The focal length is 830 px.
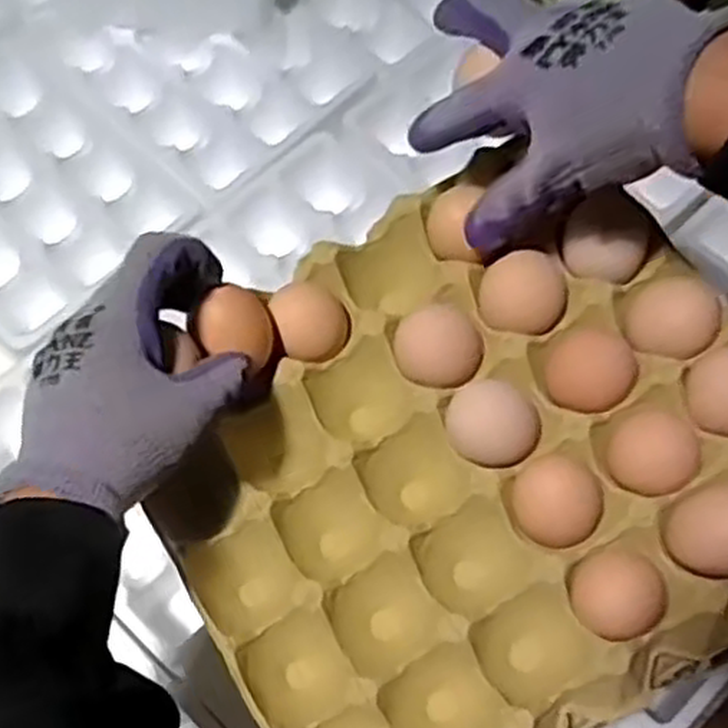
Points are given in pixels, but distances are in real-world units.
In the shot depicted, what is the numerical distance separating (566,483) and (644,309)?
0.327 ft

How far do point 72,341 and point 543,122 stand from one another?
0.210m

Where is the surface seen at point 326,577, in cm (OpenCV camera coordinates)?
(-2.0, 11.5, 41.9)

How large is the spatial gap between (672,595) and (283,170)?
470 mm

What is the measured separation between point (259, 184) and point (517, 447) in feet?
1.254

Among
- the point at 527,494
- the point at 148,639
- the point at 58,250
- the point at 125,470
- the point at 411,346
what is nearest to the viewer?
the point at 125,470

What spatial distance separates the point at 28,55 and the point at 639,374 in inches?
24.30

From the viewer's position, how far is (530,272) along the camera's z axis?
16.79 inches

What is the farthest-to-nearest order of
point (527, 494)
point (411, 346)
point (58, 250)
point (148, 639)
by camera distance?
point (58, 250) > point (148, 639) > point (411, 346) > point (527, 494)

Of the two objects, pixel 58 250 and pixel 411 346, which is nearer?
pixel 411 346

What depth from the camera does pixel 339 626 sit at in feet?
1.241

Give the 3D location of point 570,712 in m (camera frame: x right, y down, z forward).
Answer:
(0.096, 0.163, 0.361)

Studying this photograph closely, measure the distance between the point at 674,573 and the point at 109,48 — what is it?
2.153 feet

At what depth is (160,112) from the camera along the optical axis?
2.421ft

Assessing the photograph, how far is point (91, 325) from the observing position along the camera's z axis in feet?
1.118

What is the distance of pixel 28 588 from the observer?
286mm

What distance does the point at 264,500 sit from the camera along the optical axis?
392 millimetres

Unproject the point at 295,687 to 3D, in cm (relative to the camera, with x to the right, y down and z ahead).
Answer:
(-3.4, 16.3, 38.9)

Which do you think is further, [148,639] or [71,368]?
[148,639]

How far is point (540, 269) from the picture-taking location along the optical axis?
0.428 meters

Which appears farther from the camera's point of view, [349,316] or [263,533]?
[349,316]

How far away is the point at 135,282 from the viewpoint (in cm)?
35.0

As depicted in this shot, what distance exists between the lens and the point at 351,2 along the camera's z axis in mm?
826
